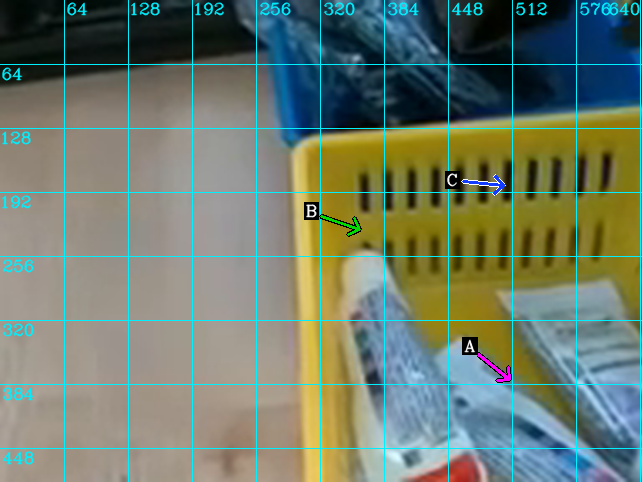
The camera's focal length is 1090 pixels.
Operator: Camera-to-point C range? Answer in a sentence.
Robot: The range from the camera to point C is 34.4 centimeters.
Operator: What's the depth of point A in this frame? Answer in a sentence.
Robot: The distance between the lens and point A is 32.0 centimeters.
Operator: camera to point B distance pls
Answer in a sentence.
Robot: In this image, the depth of point B is roughly 34.6 centimeters.
